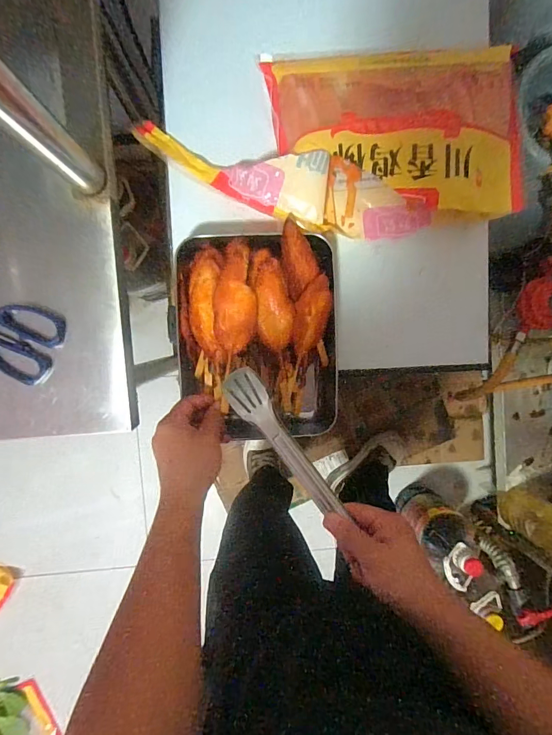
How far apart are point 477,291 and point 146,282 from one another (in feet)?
2.48

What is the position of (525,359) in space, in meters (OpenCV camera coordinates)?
(0.691, -0.022, 1.115)

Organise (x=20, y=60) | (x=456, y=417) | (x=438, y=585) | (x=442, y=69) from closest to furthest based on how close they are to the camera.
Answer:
(x=438, y=585), (x=20, y=60), (x=442, y=69), (x=456, y=417)

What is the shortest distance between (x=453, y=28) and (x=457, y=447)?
3.515 feet

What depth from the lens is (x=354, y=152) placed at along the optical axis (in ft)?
1.58

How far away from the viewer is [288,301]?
0.48m

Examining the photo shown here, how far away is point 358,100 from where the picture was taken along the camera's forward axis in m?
0.51

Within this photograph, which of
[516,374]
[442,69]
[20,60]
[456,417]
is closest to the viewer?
[20,60]

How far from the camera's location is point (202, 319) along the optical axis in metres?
0.47

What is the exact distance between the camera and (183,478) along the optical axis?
407 millimetres

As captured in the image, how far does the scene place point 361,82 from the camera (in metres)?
0.51

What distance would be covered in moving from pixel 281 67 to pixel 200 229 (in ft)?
0.76

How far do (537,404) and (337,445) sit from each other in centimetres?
56.7

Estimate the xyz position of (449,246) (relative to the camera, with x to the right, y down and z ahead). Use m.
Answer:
(0.234, -0.164, 0.545)

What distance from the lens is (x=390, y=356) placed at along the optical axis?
575 mm

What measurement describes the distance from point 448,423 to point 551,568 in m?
0.44

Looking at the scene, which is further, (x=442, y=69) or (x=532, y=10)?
(x=532, y=10)

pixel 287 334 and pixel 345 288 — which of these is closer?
pixel 287 334

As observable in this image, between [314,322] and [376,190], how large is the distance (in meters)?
0.21

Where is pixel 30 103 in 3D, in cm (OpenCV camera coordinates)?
(-19.6, -21.1, 32.0)

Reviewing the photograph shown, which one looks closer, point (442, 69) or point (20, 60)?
point (20, 60)

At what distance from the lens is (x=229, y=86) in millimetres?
551

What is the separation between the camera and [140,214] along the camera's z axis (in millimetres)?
998
